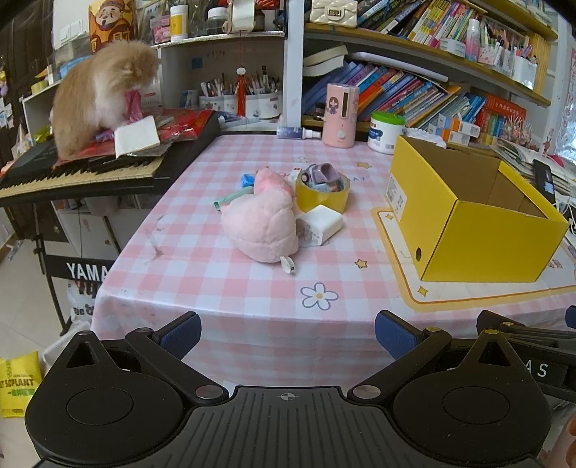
How far back from the lens is point column 95, row 132?
[A] 13.0 in
[B] 53.9 in
[C] 20.9 in
[D] 33.5 in
Answer: C
Estimate the camera's range to point column 166, row 55.
[A] 17.7 in
[B] 35.2 in
[C] 25.0 in
Answer: C
Can you tell how far point column 440, row 305 is from the camera?
[A] 38.1 in
[B] 25.2 in
[C] 16.7 in
[D] 11.1 in
Answer: D
Given 7 in, is point column 459, row 355 nearer the camera than that?
[A] No
[B] Yes
Answer: B
Point column 392, row 285 or point column 411, row 122: which one is nearer the camera?
[A] point column 411, row 122
[B] point column 392, row 285
Answer: B
So how far away from us is point column 428, row 337 in this picture?
[A] 2.1 in
[B] 3.5 in
Answer: B
